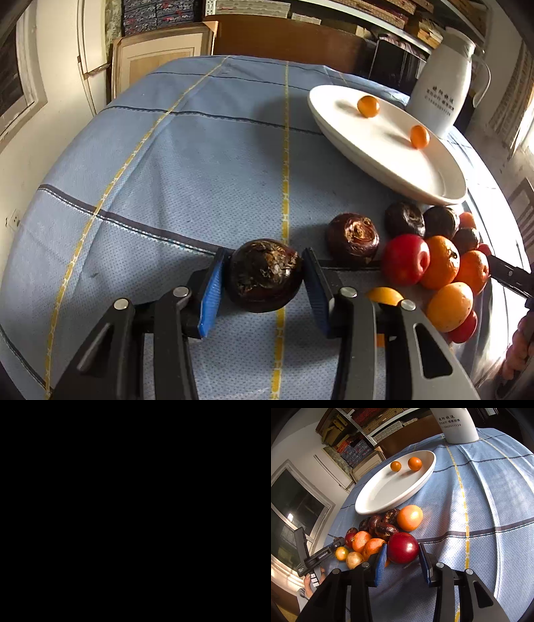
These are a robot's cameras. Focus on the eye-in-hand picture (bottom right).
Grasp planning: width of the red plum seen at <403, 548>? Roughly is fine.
36 mm, roughly.
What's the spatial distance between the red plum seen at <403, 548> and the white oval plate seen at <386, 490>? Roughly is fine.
Close to 215 mm.
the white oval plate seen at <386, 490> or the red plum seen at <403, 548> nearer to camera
The red plum is in front.
